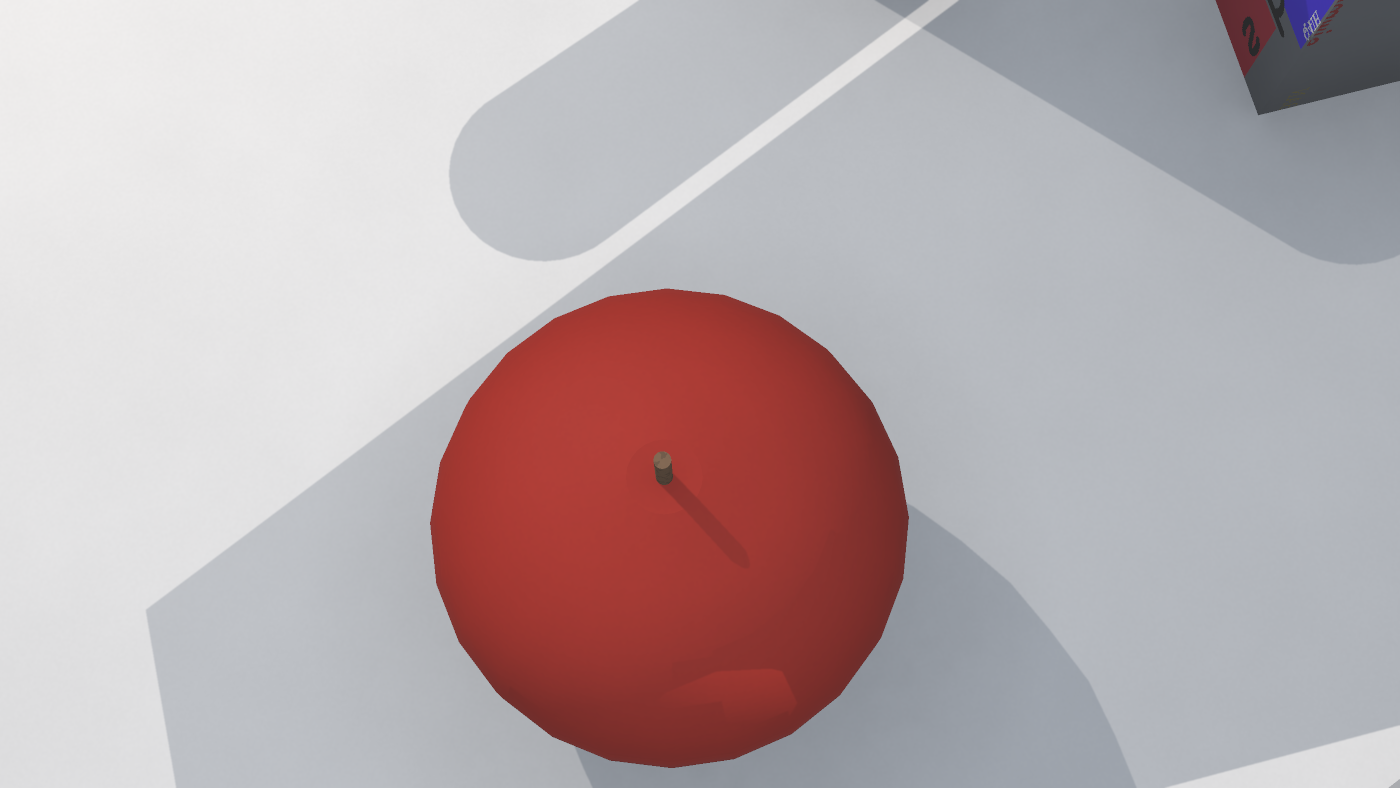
Is the gap between the camera and pixel column 756, row 525 smaller than 10 cm?
Answer:
no
Say how far pixel column 846, row 407 is from pixel column 584, row 423.
Answer:
Best guess: 4.1 cm.
Depth-wise, how much farther is pixel column 1000, row 527 than pixel column 723, row 445?
Answer:
Pixel column 1000, row 527 is 6.8 cm farther back.
How much distance separates the camera from pixel column 846, row 407?
Answer:
Maybe 27.4 cm.
In this picture, how far from the camera is pixel column 836, row 522?
Answer:
Looks like 26.4 cm.
How much distance separates the camera from pixel column 984, row 711?
Answer:
Somewhere near 31.9 cm.
